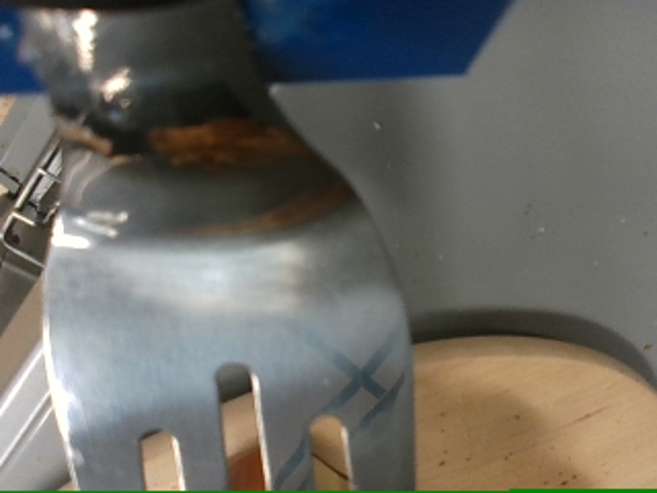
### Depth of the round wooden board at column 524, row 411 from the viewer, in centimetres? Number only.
14.7

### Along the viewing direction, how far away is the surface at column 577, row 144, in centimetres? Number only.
14.1

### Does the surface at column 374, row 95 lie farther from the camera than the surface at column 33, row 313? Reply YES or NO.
NO.

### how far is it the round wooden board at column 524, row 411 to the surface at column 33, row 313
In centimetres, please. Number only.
12.1

